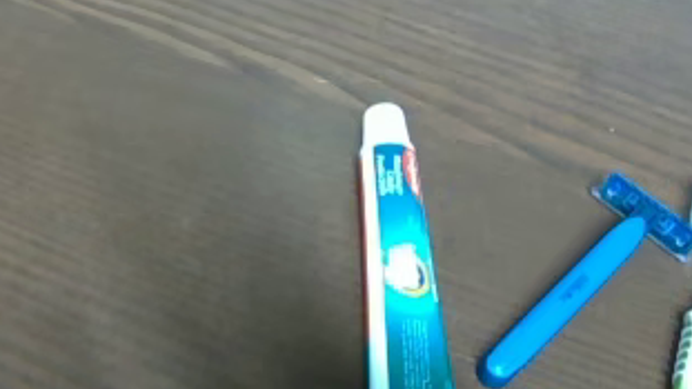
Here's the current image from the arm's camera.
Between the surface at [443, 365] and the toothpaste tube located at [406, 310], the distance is 2 cm.
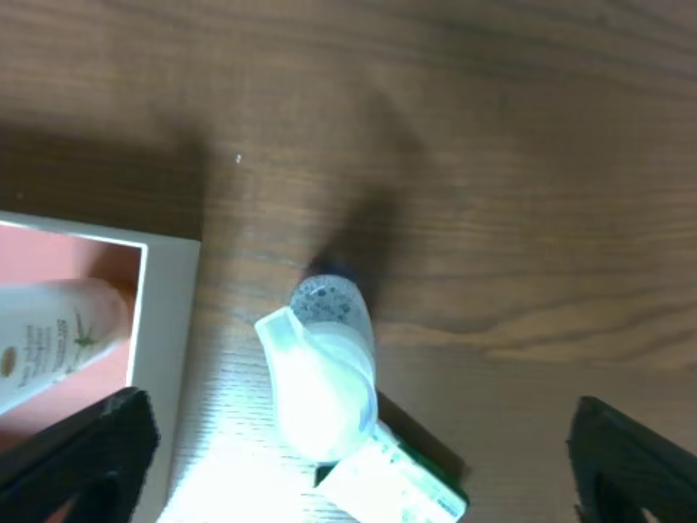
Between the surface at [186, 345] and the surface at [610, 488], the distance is 28 cm.
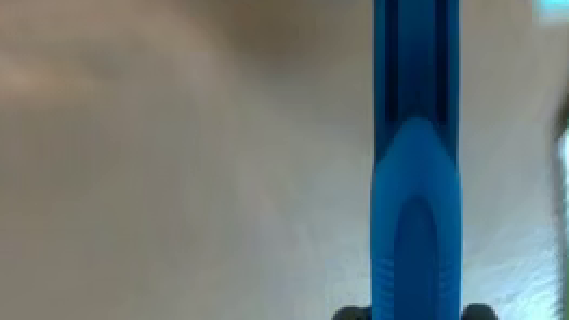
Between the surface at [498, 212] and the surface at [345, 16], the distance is 8 cm.
